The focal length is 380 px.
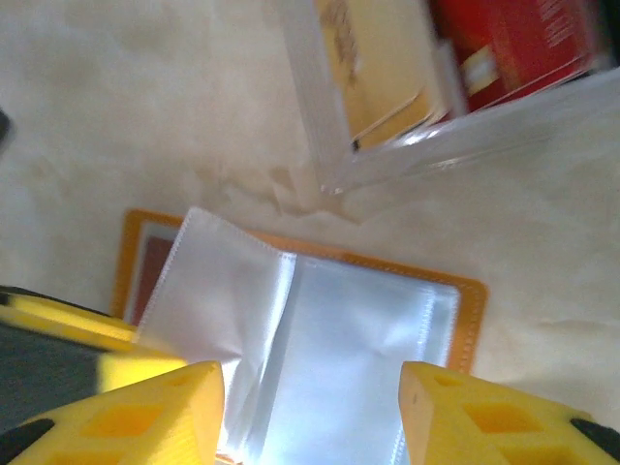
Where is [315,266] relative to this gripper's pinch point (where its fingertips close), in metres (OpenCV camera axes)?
(0.001, -0.023, 0.062)

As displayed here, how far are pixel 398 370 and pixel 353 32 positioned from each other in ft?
0.406

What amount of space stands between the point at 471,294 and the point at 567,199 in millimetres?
51

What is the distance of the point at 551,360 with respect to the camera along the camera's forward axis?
14.5 cm

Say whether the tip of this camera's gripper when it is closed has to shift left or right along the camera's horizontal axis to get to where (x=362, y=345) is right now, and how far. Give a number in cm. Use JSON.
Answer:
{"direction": "right", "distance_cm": 2.0}

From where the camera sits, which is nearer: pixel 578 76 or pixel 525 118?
pixel 578 76

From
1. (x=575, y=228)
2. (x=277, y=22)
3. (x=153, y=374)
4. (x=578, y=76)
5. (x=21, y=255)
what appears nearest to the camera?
(x=578, y=76)

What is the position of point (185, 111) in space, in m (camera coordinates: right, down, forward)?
(-0.059, -0.059, 0.179)

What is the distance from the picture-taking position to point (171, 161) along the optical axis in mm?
180

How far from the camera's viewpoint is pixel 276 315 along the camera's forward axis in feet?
0.520

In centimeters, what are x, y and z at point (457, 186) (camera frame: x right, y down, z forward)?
(5.9, -2.0, 15.3)

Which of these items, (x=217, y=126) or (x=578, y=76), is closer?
(x=578, y=76)

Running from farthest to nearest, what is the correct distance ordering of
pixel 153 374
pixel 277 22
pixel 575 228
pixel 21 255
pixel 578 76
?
pixel 21 255
pixel 277 22
pixel 575 228
pixel 153 374
pixel 578 76

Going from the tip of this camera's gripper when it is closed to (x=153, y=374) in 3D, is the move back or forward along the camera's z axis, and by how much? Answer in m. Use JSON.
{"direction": "forward", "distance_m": 0.022}

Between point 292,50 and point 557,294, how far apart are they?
148mm

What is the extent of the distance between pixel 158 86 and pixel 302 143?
0.078m

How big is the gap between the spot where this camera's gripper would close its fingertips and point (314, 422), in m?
0.074

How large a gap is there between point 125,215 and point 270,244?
0.251 feet

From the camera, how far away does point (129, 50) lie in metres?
0.185

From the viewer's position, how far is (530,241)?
14.7 centimetres

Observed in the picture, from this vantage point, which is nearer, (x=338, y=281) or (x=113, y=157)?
(x=338, y=281)

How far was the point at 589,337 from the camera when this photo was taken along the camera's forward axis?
0.468 ft

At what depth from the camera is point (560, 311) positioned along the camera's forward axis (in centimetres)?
14.5

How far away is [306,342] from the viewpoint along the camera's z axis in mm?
156

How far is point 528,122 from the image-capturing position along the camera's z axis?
0.407 ft

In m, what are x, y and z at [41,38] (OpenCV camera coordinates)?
(-0.140, -0.103, 0.196)

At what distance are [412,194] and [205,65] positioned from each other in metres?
0.112
